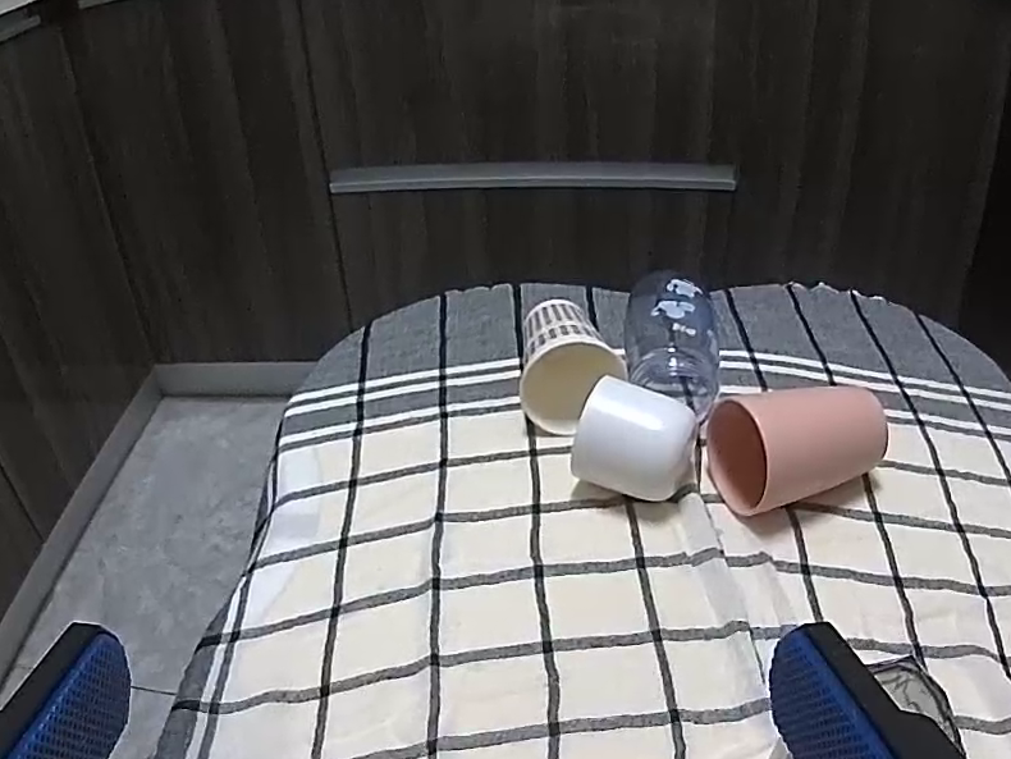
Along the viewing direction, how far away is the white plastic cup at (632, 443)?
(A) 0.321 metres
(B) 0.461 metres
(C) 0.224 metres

B

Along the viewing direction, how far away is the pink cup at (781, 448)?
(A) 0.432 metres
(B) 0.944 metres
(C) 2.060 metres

A

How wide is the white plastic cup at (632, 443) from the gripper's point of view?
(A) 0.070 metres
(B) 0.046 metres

A

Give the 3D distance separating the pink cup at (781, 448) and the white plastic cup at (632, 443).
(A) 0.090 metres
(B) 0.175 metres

A

